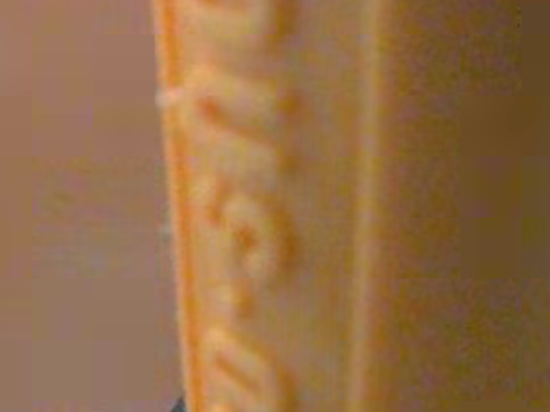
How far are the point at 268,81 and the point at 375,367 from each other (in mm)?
20

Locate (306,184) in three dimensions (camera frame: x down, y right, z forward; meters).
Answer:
(-0.001, 0.002, 0.051)

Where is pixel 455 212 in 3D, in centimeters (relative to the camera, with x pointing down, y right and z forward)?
(0.0, 1.0, 4.5)

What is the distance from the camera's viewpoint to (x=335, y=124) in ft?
0.156

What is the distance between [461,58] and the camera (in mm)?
42

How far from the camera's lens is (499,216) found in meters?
0.044

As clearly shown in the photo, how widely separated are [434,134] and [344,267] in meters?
0.011

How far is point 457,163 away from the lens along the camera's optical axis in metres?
0.044

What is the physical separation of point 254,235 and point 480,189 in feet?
0.056

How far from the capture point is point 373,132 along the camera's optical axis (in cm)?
4.6

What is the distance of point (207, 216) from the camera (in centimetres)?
5.8

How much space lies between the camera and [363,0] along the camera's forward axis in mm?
44

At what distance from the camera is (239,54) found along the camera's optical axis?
5.1 cm

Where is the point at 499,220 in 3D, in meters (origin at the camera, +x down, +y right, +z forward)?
(0.001, 0.013, 0.044)

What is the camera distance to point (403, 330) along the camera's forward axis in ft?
0.161
